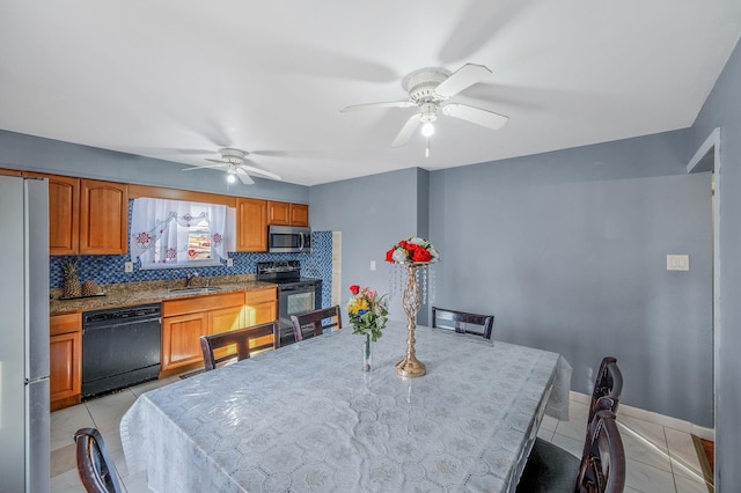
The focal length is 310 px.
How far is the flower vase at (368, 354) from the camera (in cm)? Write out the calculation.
Edges: (368, 333), (367, 371)
True span ≈ 19.5 cm
Span in the image = √((368 − 367)² + (371 − 333)²) = 38 px
Depth = focal length × true span / span in the image = 310 × 19.5 / 38 = 159.1 cm
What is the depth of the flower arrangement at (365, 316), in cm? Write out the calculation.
Edges: (372, 290), (372, 341)
True span ≈ 25.9 cm
Span in the image = 341 − 290 = 51 px
Depth = focal length × true span / span in the image = 310 × 25.9 / 51 = 157.4 cm
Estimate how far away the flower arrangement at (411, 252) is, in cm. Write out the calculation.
Edges: (385, 253), (438, 254)
True span ≈ 27.5 cm
Span in the image = √((438 − 385)² + (254 − 253)²) = 53 px
Depth = focal length × true span / span in the image = 310 × 27.5 / 53 = 160.8 cm
